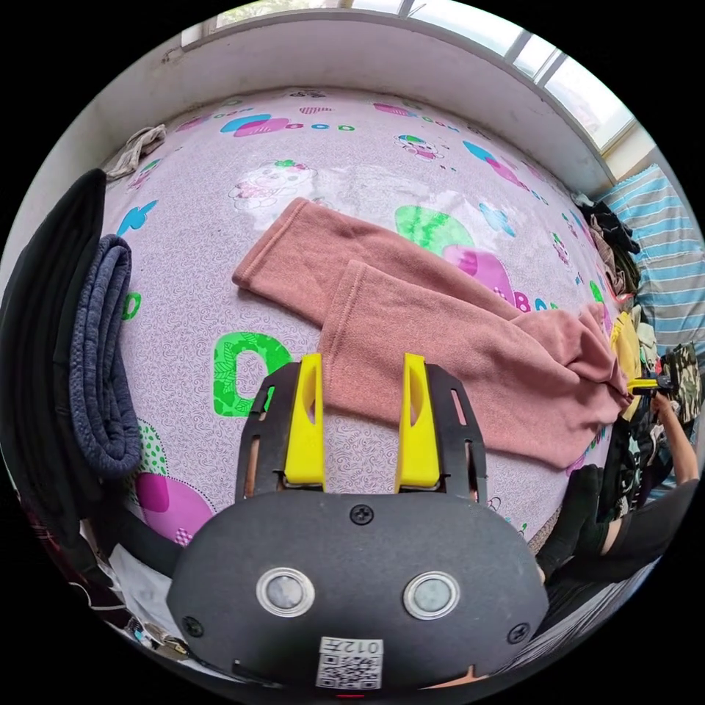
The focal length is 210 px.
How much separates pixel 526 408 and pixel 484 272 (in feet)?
0.716

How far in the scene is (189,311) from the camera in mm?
199

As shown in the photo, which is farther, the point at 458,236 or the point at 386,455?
the point at 458,236

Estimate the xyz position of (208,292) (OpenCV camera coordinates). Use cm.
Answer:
(-17.7, -7.9, 20.6)

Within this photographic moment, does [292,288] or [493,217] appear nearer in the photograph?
[292,288]

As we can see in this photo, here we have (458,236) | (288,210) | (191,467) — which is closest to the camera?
(191,467)

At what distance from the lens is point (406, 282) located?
228 millimetres

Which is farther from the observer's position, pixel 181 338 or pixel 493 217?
pixel 493 217

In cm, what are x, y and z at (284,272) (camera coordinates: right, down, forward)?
(-7.7, -9.5, 21.1)

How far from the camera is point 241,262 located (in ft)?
0.642

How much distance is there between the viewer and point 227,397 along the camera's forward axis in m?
0.193

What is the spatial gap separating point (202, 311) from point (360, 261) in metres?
0.196

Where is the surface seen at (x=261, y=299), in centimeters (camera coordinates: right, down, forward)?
(-10.4, -6.6, 21.4)

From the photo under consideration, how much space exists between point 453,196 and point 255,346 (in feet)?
1.434

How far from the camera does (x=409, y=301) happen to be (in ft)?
0.743

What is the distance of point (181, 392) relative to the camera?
0.184 m

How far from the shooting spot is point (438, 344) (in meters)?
0.220

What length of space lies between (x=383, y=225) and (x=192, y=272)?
0.887 feet

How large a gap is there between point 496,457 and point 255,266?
38.8 centimetres

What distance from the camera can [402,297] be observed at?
0.742 feet

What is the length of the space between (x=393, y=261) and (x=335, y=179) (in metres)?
0.196

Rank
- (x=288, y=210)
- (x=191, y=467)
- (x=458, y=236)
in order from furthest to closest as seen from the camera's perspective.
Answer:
1. (x=458, y=236)
2. (x=288, y=210)
3. (x=191, y=467)

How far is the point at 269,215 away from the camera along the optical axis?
0.234m
